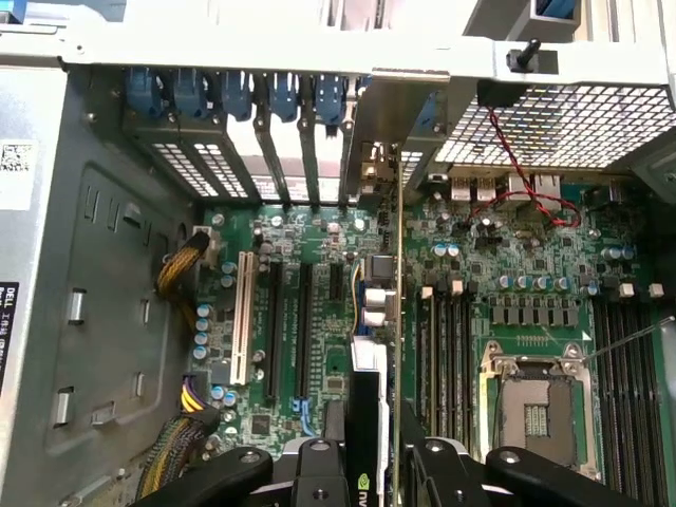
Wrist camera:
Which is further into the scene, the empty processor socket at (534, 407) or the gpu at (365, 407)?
the empty processor socket
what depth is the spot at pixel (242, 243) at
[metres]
around 0.29 metres
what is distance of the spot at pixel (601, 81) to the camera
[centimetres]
around 15 centimetres
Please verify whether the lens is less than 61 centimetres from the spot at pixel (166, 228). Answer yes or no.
yes
